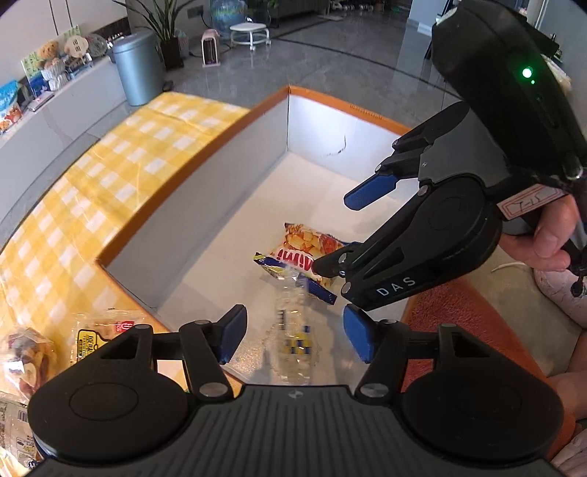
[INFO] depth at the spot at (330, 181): 358 millimetres
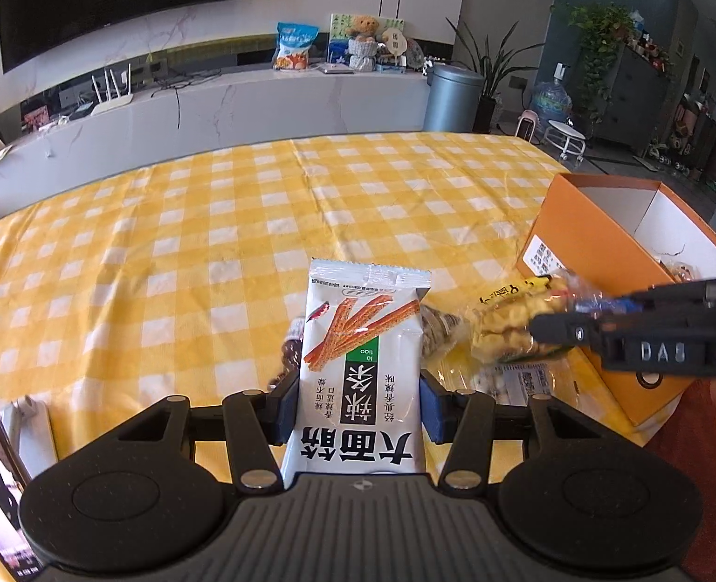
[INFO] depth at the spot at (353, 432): 124 millimetres
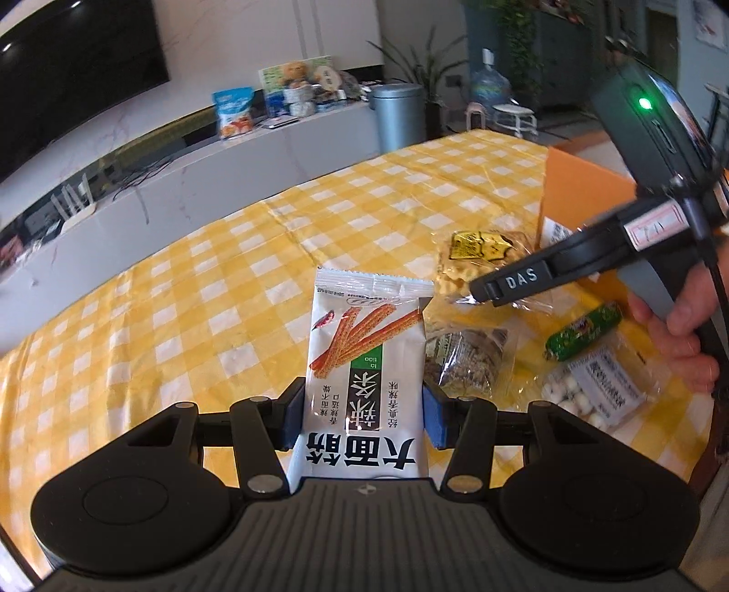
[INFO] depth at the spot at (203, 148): 1305 millimetres
